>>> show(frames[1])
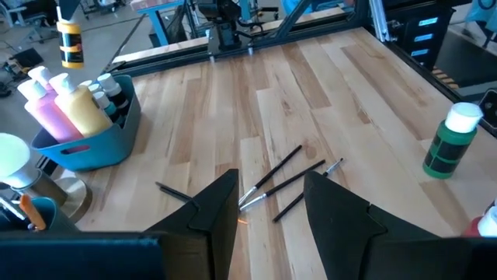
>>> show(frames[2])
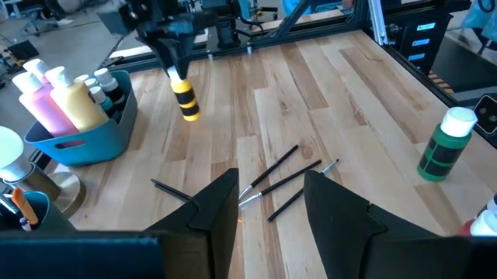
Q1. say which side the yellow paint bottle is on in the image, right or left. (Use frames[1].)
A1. left

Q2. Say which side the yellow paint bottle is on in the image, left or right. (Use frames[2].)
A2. left

